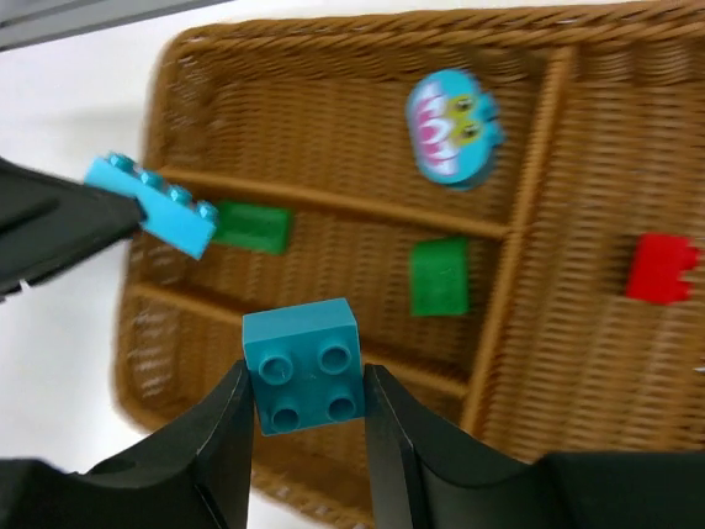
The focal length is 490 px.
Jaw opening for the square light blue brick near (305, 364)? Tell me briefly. I'd say 3.1 centimeters.
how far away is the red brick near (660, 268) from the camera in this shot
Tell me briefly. Estimated at 22.2 centimeters.
